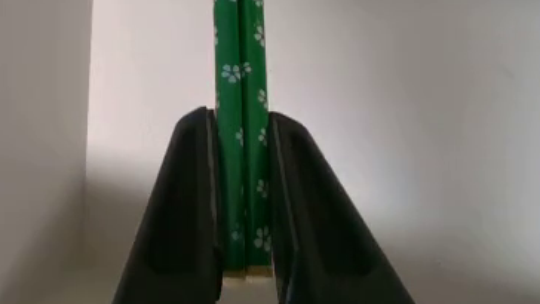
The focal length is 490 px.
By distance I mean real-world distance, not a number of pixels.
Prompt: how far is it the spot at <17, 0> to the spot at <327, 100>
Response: 0.157 metres

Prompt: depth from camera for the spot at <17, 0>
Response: 0.204 metres

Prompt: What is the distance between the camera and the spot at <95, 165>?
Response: 0.289 metres

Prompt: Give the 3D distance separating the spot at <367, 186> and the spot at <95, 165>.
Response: 0.160 metres

